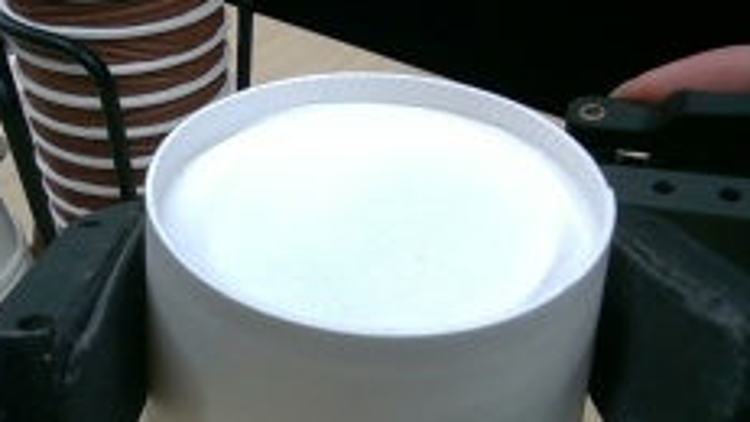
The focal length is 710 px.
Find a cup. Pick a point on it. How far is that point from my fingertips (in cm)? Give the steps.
Where the fingertips would meet: pixel (365, 245), depth ≈ 11.4 cm
Cup: pixel (384, 212), depth ≈ 8.7 cm
Ahead = object depth - fingertip depth = 8.7 - 11.4 = -2.7 cm
Right of the fingertips ≈ 0.0 cm
Down from the fingertips ≈ -0.6 cm
Straight-line distance = √(ahead² + right² + down²) = √((-2.7)² + 0.0² + (-0.6)²) = 2.8 cm
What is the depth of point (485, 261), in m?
0.080
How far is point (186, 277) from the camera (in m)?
0.076
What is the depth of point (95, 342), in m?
0.076
